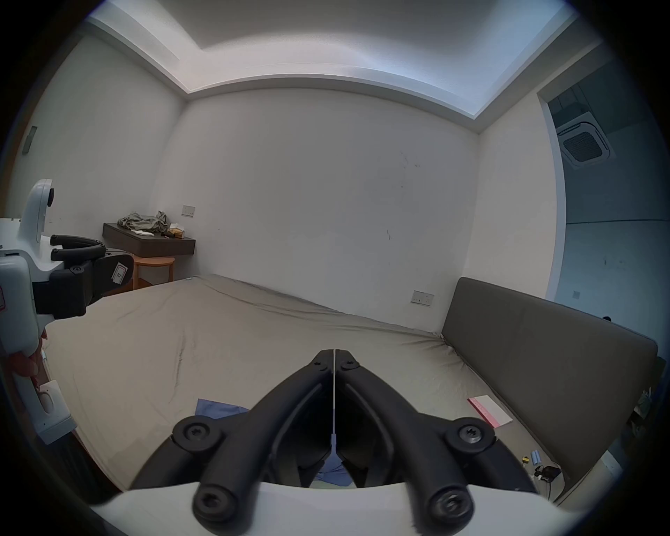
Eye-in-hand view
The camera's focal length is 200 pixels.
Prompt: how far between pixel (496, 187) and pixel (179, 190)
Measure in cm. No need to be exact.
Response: Approx. 278 centimetres.

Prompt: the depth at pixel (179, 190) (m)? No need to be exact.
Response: Approx. 1.48 metres.

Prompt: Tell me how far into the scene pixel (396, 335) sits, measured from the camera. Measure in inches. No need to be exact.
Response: Approx. 49 inches.

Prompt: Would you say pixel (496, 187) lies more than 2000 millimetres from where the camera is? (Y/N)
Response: N.

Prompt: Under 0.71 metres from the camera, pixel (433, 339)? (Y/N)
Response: N.

